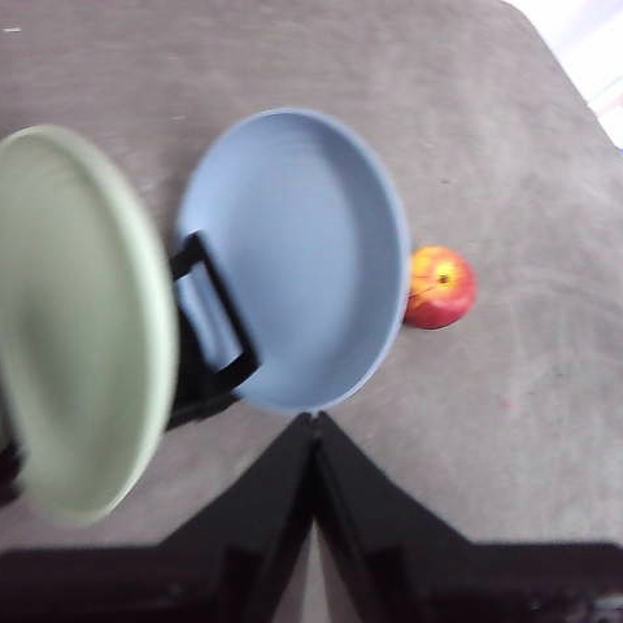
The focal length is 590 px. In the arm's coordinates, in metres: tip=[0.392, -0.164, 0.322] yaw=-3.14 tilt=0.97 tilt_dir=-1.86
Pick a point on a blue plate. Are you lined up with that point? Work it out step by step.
Blue plate: at (303, 255)
Going straight down, the gripper lands at: (121, 600)
Gap right in the image ≈ 0.071 m
Gap up in the image ≈ 0.206 m
Image right, in the arm's axes = (cos(yaw), sin(yaw)) = (cos(-3.14), sin(-3.14)) = (-1.000, -0.002)
Image up, in the arm's axes = (-sin(yaw), cos(yaw)) = (0.002, -1.000)
Move = gap right · image right + gap up · image up = 0.071 · (-1.000, -0.002) + 0.206 · (0.002, -1.000) = (-0.071, -0.206) m
Target = tip + move = (0.392, -0.164) + (-0.071, -0.206) = (0.321, -0.370) m
Distance to move = √((-0.071)² + (-0.206)²) = 0.218 m
Lined up (within 0.02 m)? 0.218 ≥ 0.02, so no
